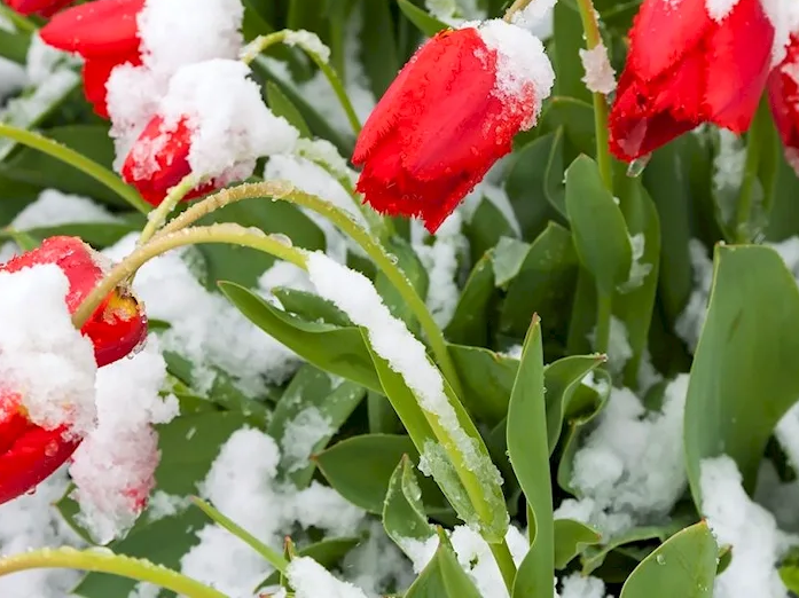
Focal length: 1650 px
- camera to the green leaf at x=745, y=360 distance pls
Use cm.
- ~40.8 centimeters
